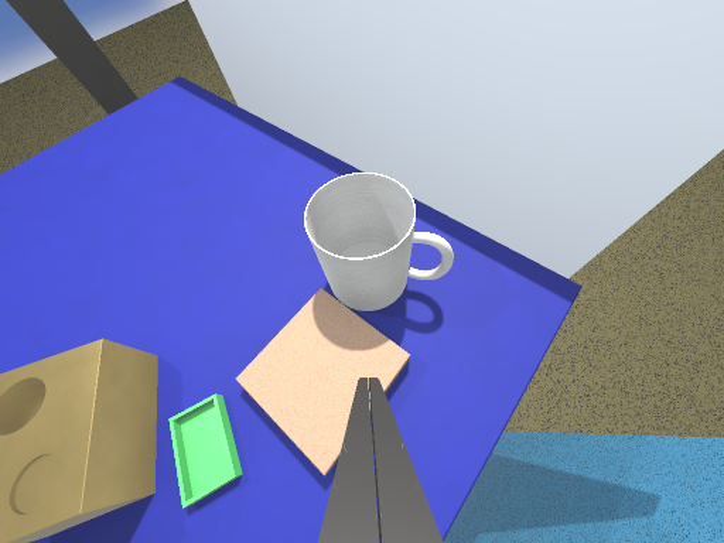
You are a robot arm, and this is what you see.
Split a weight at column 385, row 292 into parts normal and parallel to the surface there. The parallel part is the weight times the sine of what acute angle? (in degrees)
89°.

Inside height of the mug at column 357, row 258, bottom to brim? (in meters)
0.107 metres.

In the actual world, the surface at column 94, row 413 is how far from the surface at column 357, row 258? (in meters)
0.265 metres.

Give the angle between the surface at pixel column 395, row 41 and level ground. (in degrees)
90°.

